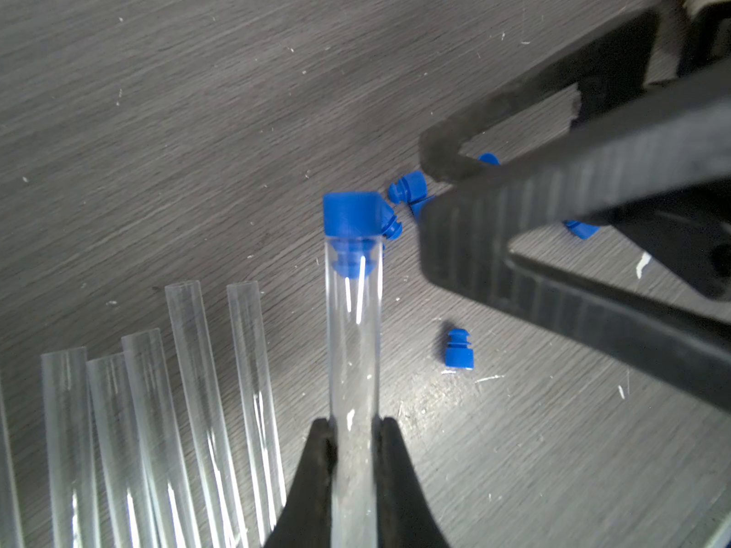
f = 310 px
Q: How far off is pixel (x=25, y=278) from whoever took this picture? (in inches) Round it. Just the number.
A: 5
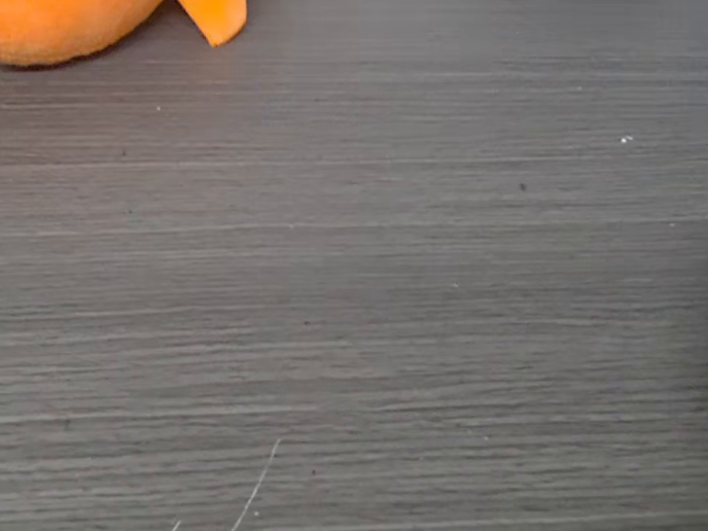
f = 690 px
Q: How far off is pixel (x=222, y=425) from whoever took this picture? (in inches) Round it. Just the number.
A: 7
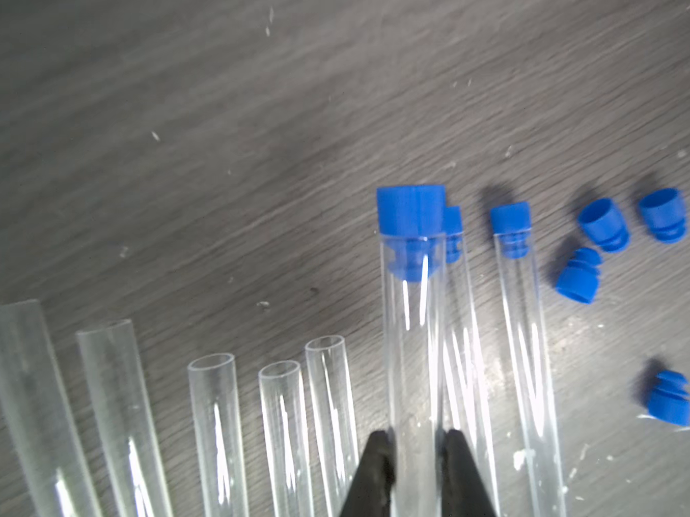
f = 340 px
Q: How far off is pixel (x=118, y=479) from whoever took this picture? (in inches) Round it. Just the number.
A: 6
